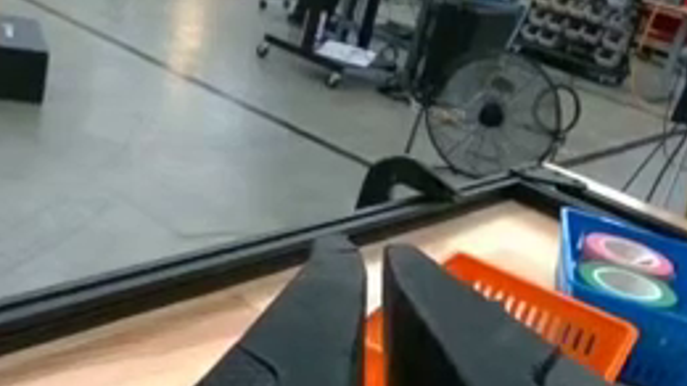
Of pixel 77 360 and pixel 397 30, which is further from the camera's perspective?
pixel 397 30

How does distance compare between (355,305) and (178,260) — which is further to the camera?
(178,260)

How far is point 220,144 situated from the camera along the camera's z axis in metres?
2.753

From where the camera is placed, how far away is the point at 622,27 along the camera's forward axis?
4.161m

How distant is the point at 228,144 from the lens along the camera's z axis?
9.098ft

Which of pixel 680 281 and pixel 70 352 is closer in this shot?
pixel 70 352

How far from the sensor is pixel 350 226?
63.7 centimetres

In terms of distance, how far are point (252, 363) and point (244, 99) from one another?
3.213 m

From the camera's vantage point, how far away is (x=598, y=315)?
0.494 m

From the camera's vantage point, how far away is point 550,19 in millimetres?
4248

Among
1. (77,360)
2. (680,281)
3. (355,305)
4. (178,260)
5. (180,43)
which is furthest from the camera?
(180,43)

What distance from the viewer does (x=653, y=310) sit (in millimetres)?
522

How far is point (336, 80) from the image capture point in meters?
3.790

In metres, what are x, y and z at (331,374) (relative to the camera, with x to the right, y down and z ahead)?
(-0.001, 0.015, 0.072)

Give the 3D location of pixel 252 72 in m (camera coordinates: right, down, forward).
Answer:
(-0.397, -0.520, 3.649)

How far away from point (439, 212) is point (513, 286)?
22.2cm

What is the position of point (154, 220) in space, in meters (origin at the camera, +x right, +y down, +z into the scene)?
(-0.472, 0.067, 2.117)

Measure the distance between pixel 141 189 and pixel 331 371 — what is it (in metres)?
2.262

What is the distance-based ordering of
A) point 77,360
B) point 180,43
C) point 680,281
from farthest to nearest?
point 180,43
point 680,281
point 77,360

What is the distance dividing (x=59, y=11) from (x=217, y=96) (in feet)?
3.413

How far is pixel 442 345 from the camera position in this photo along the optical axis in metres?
0.079

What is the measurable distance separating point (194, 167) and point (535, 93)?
1.445 m
